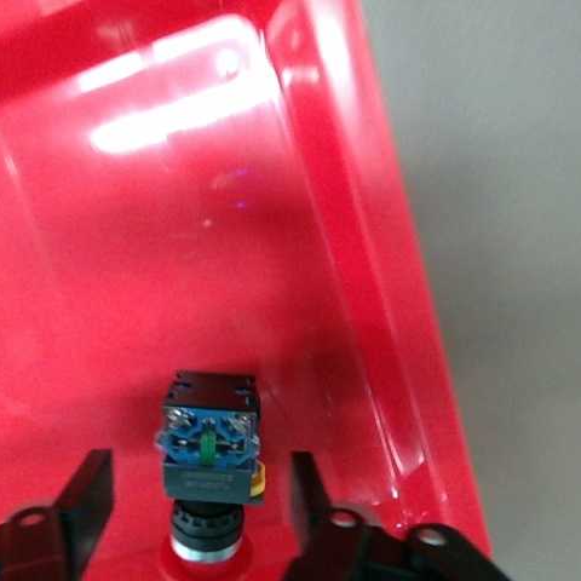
Operator: In the gripper frame, how far must I translate up or down so I'm aligned with the red tray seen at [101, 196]? (in inches) Round it. Spell it out.
Robot: up four inches
Operator: Left of the end effector or right of it, where's the red tray?
Robot: left
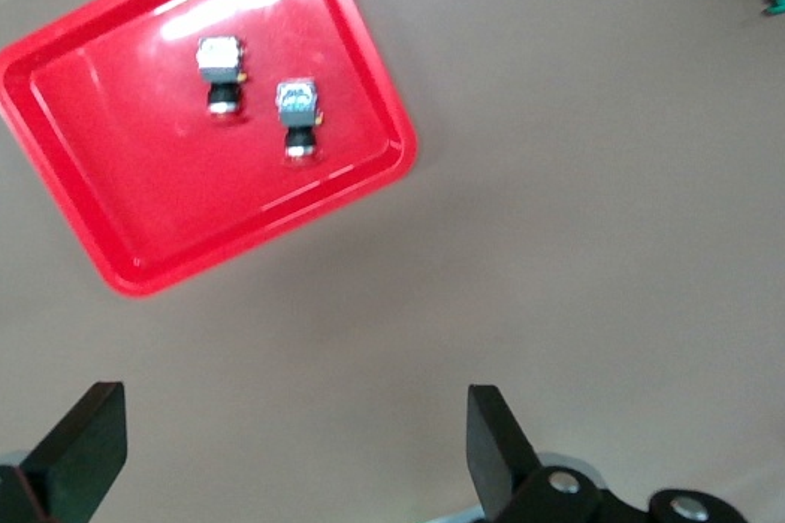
Operator: Left of the end effector or right of it, where's the red tray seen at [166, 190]?
Robot: left
